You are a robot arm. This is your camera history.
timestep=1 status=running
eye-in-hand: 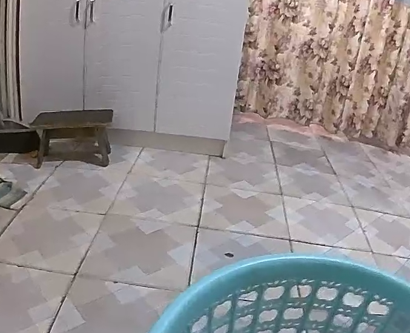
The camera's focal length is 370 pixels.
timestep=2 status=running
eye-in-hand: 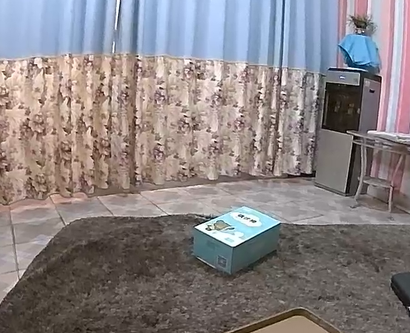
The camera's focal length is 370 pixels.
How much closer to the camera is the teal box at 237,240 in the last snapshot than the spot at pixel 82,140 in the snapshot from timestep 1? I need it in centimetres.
113
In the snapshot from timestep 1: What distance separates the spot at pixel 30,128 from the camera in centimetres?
144
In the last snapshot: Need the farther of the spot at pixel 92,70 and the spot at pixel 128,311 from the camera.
spot at pixel 92,70
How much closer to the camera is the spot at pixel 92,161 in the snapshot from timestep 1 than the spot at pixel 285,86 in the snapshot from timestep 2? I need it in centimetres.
144
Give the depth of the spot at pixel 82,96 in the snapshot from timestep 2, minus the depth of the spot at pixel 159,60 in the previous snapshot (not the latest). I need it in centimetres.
75
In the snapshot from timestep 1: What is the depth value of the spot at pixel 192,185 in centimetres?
142
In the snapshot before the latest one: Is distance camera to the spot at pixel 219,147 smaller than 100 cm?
no
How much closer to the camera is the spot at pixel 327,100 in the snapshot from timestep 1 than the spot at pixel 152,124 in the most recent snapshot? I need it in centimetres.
40
